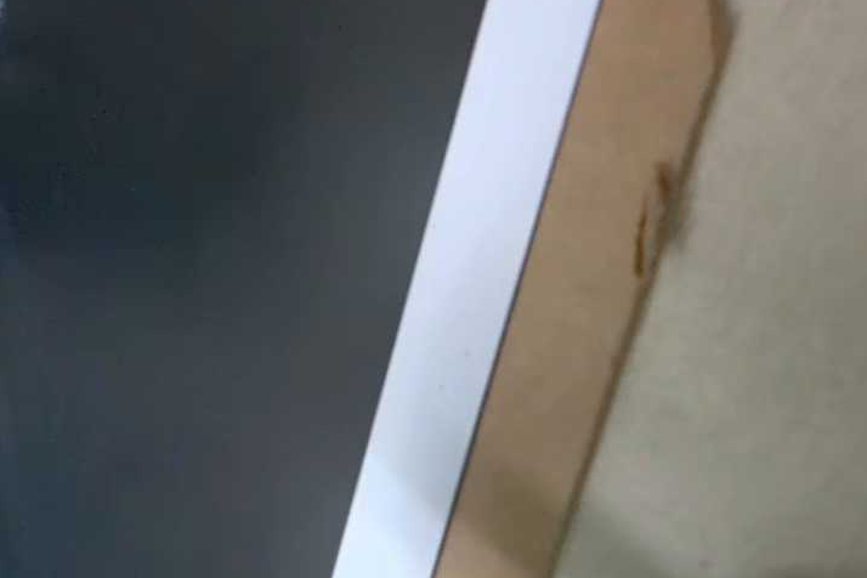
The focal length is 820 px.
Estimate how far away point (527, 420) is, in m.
0.11
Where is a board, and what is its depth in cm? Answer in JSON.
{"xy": [612, 107], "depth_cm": 10.6}
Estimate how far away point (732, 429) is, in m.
0.10
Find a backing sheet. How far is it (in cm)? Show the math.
Location: (612, 207)
Opposite edges: (548, 180), (675, 220)
Apparent size = √((675 - 548)² + (220 - 180)²) = 133 px
Physical size ≈ 1.7 cm
Distance from the camera = focal length × physical size / apparent size = 820 × 1.7 / 133 = 10.5 cm
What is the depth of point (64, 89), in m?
0.17
